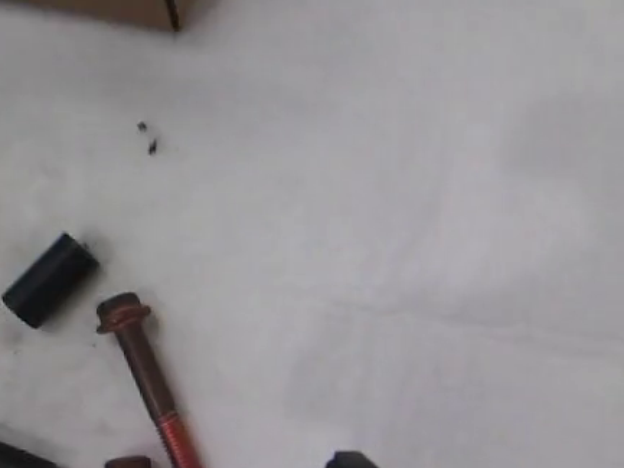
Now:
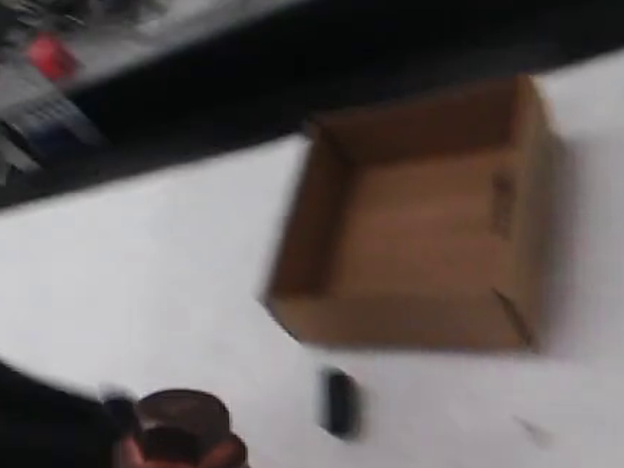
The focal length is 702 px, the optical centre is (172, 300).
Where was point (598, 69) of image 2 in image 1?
out of view
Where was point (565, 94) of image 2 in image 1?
out of view
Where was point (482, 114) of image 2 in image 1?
out of view
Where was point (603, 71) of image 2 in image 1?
out of view
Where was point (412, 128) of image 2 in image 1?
out of view
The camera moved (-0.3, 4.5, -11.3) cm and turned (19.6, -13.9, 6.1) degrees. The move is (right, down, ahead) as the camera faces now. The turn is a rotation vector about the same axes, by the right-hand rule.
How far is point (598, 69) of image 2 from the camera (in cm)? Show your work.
Same point in image 1: out of view, so can't triangulate
Estimated depth ≈ 34.7 cm
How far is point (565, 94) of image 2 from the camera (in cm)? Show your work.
Same point in image 1: out of view, so can't triangulate
Estimated depth ≈ 34.9 cm
